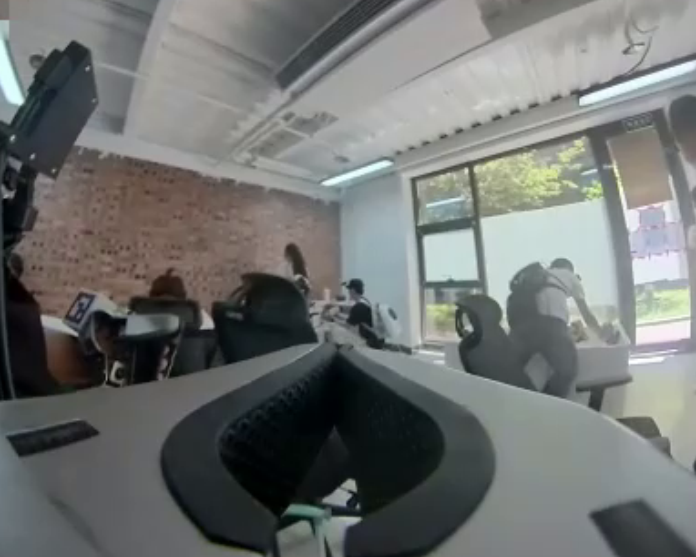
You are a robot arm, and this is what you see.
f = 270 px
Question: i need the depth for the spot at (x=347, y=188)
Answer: approx. 694 cm

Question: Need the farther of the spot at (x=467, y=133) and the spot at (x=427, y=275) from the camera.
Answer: the spot at (x=427, y=275)

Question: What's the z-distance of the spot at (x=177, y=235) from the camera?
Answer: approx. 431 cm

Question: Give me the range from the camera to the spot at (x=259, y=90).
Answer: approx. 305 cm

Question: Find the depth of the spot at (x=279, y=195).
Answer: approx. 580 cm

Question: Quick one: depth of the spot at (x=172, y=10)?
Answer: approx. 135 cm

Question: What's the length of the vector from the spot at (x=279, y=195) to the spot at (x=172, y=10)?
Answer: approx. 447 cm

